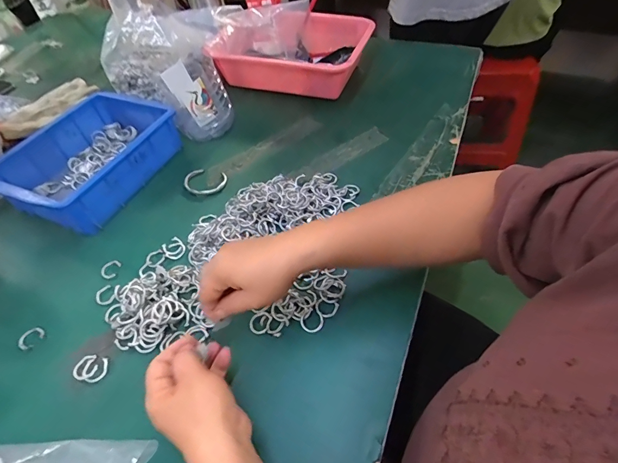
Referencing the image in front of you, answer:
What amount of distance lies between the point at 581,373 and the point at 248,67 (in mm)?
660

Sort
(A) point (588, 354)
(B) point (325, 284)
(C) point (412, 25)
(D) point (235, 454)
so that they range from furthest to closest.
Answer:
(C) point (412, 25), (B) point (325, 284), (D) point (235, 454), (A) point (588, 354)

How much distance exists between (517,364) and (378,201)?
182 mm

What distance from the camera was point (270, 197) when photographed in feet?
1.65

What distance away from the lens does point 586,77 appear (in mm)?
1890

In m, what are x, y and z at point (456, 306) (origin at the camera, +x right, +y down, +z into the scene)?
(0.233, 0.118, 0.556)

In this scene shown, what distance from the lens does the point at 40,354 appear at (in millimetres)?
407

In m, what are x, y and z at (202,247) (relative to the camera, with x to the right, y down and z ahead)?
(-0.137, 0.021, 0.465)

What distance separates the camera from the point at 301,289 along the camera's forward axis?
1.417ft

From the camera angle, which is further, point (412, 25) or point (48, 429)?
point (412, 25)

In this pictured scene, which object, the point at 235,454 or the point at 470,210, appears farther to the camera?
the point at 470,210

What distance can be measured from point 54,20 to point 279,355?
121.9 cm

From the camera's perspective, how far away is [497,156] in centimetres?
144.6

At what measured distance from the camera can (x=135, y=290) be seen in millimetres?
418

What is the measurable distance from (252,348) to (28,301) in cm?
30.7

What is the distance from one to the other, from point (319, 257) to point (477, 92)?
1276 mm

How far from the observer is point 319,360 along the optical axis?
1.218 ft

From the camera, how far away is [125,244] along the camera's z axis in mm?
509

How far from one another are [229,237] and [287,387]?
193 millimetres

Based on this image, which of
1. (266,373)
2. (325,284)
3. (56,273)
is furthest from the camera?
(56,273)

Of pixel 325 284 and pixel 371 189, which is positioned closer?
pixel 325 284

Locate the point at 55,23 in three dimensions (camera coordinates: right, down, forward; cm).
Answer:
(-71.8, -59.1, 104.7)

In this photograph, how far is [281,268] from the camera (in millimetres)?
316
